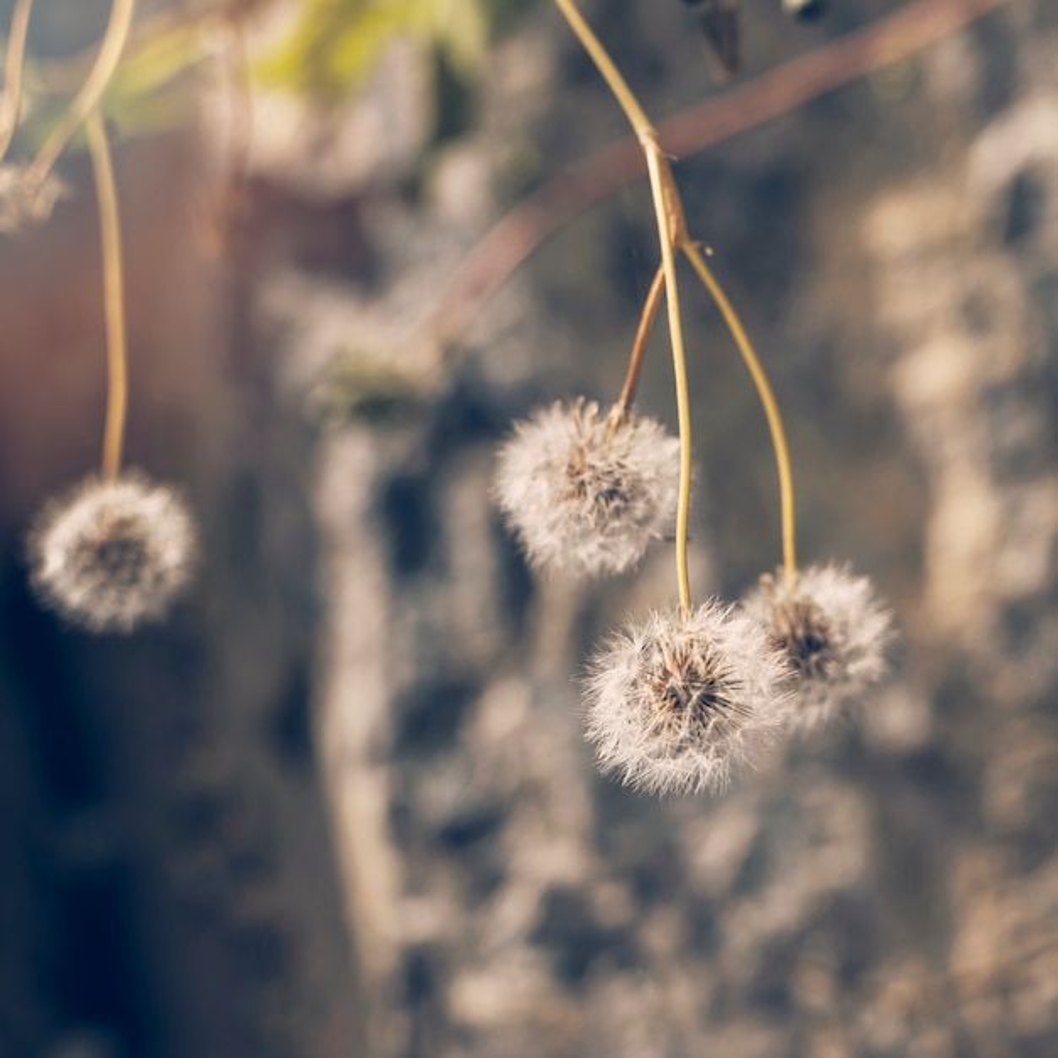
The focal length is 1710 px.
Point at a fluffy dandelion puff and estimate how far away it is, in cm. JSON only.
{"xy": [685, 698], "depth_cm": 20.1}
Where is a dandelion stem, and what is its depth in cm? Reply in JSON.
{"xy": [112, 293], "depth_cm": 26.8}
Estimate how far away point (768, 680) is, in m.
0.20
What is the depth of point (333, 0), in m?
0.33
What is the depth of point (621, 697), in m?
0.20
